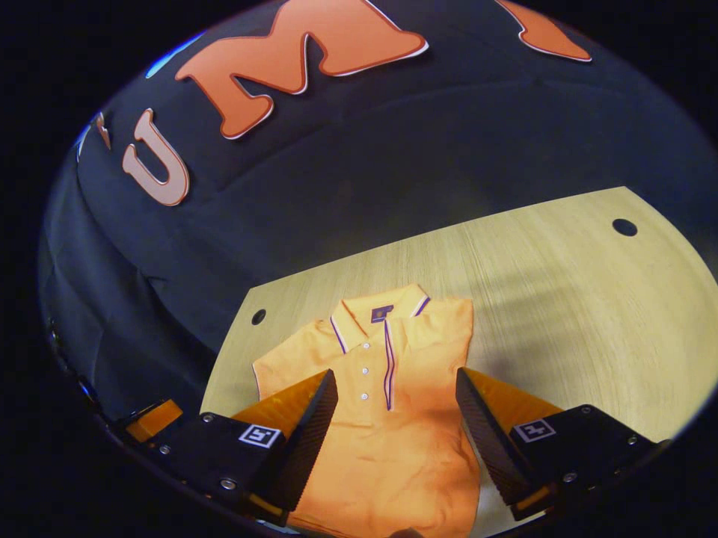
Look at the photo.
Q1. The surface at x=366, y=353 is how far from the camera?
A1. 0.330 meters.

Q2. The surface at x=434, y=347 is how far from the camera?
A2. 0.268 meters.

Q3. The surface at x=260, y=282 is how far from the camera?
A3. 0.673 meters.

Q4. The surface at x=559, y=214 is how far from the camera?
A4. 0.323 meters.

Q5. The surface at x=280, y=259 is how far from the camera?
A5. 0.590 meters.

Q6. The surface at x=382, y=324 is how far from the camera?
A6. 0.357 meters.

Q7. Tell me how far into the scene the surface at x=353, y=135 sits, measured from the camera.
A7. 0.318 meters.

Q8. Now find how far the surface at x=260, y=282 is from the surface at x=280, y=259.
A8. 0.141 meters.

